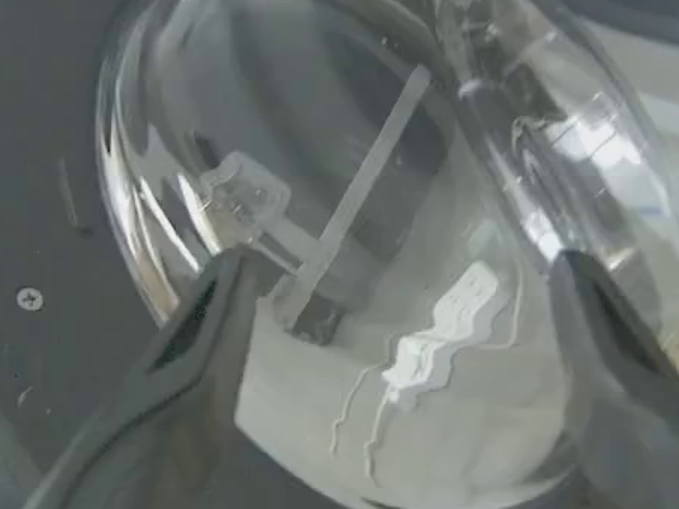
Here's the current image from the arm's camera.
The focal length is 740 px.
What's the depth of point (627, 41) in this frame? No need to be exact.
484 millimetres

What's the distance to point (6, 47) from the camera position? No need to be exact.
242 millimetres

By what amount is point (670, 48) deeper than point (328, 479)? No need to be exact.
231 millimetres

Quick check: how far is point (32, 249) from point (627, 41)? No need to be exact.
413 millimetres

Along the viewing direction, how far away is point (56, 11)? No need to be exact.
257 millimetres

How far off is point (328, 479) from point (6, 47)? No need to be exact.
175 millimetres

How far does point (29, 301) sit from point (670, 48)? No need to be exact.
429 millimetres

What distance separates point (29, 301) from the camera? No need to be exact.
219 millimetres

